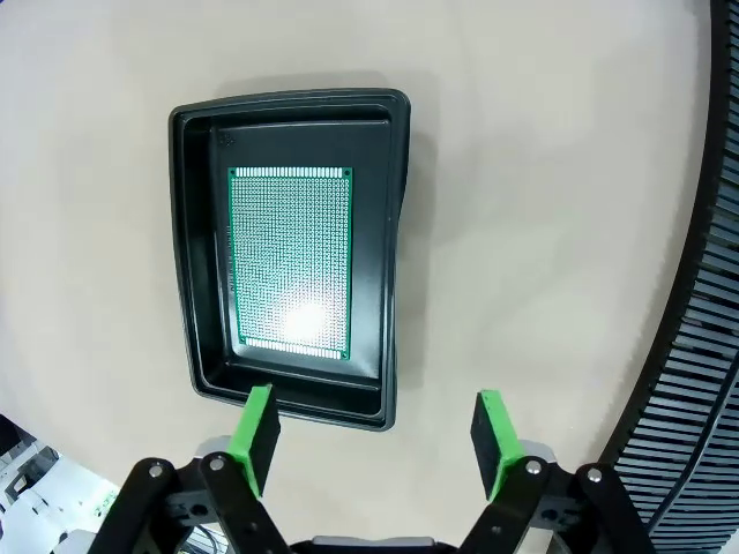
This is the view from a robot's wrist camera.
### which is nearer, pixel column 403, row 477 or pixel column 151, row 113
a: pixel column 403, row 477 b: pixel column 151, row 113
b

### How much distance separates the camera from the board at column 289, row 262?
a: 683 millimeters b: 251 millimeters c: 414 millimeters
b

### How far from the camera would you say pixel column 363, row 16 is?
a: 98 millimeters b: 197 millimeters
b

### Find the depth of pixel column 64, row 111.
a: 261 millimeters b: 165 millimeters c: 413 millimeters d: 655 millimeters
a

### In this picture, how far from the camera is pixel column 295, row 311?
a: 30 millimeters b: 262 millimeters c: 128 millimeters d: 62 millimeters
b

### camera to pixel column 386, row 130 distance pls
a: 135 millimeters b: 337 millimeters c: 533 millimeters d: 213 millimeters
d

